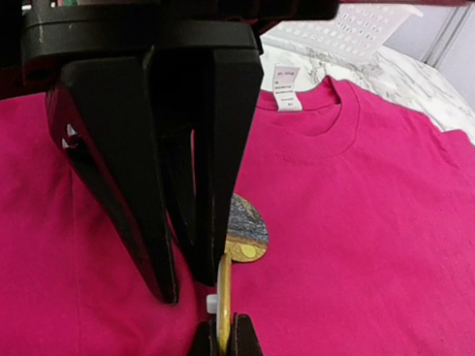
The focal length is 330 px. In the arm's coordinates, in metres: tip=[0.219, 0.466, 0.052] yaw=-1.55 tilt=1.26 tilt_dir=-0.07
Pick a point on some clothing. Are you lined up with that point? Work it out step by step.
Clothing: pixel (387, 290)
Going straight down, the gripper lands at: (214, 336)
Error right in the picture ~ 0.114 m
Error up in the picture ~ 0.037 m
Picture right, in the arm's axes = (cos(yaw), sin(yaw)) = (cos(-1.55), sin(-1.55)) = (0.021, -1.000)
Picture up, in the arm's axes = (-sin(yaw), cos(yaw)) = (1.000, 0.021)
Move = error right * picture right + error up * picture up = 0.114 * (0.021, -1.000) + 0.037 * (1.000, 0.021) = (0.039, -0.113) m
Target = tip + move = (0.219, 0.466) + (0.039, -0.113) = (0.258, 0.353) m
Length of the move = sqrt(0.039**2 + (-0.113)**2) = 0.120 m
Lined up (within 0.02 m)? 0.120 >= 0.02, so no
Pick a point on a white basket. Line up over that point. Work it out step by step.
White basket: pixel (361, 27)
Going straight down, the gripper lands at: (214, 336)
Error right in the picture ~ 0.178 m
Error up in the picture ~ 0.324 m
Picture right, in the arm's axes = (cos(yaw), sin(yaw)) = (cos(-1.55), sin(-1.55)) = (0.021, -1.000)
Picture up, in the arm's axes = (-sin(yaw), cos(yaw)) = (1.000, 0.021)
Move = error right * picture right + error up * picture up = 0.178 * (0.021, -1.000) + 0.324 * (1.000, 0.021) = (0.328, -0.171) m
Target = tip + move = (0.219, 0.466) + (0.328, -0.171) = (0.547, 0.295) m
Length of the move = sqrt(0.328**2 + (-0.171)**2) = 0.370 m
Lined up to begin with (within 0.02 m)? 0.370 >= 0.02, so no
